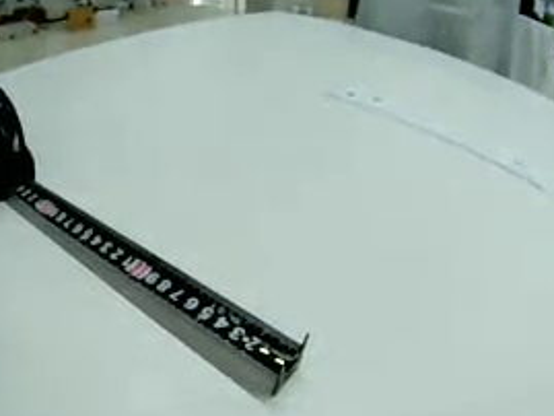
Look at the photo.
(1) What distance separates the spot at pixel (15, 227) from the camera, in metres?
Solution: 0.265
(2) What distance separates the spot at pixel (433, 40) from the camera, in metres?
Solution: 1.038
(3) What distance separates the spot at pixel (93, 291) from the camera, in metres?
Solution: 0.223
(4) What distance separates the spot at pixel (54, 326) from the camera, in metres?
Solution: 0.197
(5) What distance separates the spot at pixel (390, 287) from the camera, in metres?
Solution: 0.247
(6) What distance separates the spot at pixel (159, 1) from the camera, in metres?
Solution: 4.492
